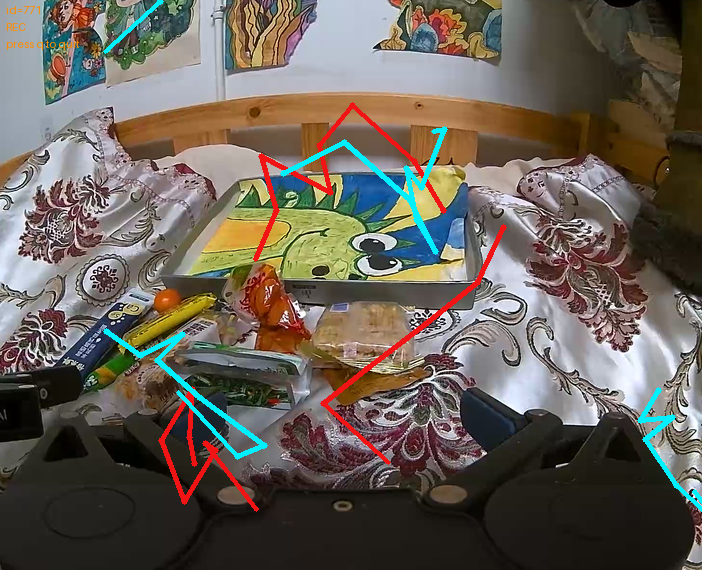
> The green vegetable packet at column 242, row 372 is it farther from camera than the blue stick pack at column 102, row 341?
Nope
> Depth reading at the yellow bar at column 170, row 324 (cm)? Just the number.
31.0
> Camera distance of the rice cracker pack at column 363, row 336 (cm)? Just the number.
26.0
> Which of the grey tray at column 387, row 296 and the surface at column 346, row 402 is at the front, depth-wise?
surface at column 346, row 402
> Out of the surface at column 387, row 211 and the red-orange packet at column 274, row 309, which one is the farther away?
surface at column 387, row 211
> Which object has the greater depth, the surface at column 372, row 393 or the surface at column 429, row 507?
surface at column 372, row 393
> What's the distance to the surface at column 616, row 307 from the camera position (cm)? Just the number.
29.4
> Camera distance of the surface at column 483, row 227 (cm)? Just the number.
43.5
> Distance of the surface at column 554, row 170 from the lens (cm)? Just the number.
43.0
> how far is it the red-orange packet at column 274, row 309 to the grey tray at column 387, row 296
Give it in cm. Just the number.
10.7
